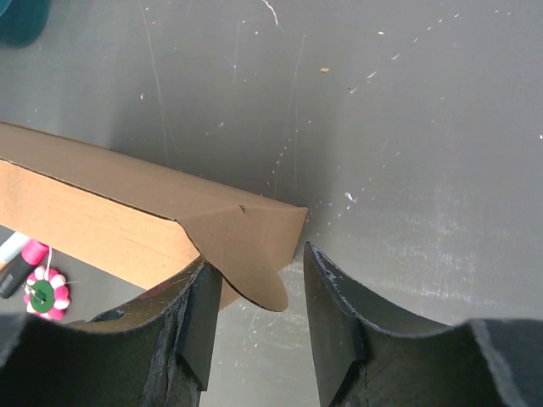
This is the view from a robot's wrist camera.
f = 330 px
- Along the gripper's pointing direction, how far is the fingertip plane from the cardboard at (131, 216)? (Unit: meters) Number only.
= 0.028
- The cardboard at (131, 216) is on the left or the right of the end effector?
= left
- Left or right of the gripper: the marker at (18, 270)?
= left
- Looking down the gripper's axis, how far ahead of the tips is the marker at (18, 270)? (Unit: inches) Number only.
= 5.3
